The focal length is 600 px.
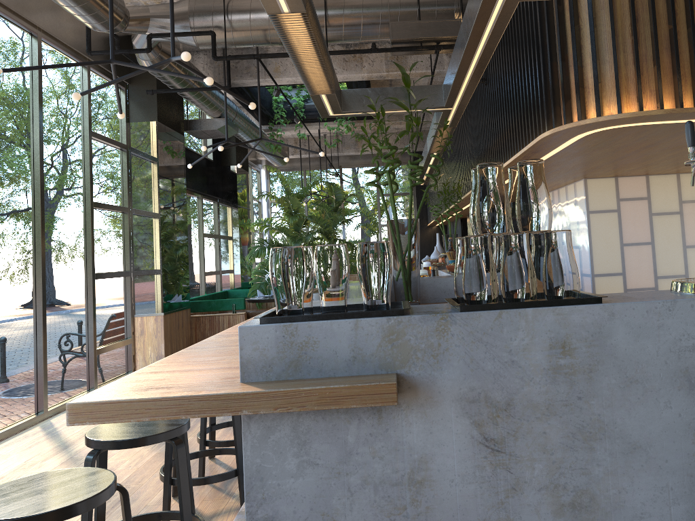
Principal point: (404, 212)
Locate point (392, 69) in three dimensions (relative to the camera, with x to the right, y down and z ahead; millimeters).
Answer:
(-182, -2072, 8740)

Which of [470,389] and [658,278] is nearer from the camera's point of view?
[470,389]

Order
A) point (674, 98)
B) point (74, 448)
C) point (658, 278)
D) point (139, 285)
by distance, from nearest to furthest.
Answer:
point (674, 98), point (74, 448), point (658, 278), point (139, 285)

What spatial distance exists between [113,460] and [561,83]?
4.02 metres

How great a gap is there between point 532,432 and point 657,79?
2.33 m

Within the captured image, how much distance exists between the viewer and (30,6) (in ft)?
18.8

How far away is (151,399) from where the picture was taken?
1.50m

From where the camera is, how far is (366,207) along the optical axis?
1612 centimetres

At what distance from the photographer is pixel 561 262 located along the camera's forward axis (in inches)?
66.7

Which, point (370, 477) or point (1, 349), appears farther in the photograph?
point (1, 349)

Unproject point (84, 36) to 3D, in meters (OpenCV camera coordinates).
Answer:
(-3.60, -1.97, 6.76)

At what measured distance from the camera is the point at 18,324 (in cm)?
545

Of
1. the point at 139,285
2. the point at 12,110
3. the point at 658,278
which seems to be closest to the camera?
the point at 12,110

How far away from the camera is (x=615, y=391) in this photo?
1638 millimetres

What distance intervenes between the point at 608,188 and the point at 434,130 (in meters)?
2.32

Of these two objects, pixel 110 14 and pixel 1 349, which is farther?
pixel 1 349

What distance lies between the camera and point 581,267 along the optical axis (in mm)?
6490

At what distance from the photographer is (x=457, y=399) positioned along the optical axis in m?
1.63

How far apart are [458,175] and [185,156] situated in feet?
14.9

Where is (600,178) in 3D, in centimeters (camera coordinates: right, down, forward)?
(202, -35, 624)

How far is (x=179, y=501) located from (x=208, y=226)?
9.32 m

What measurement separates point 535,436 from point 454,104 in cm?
262

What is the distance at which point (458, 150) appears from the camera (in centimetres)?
839
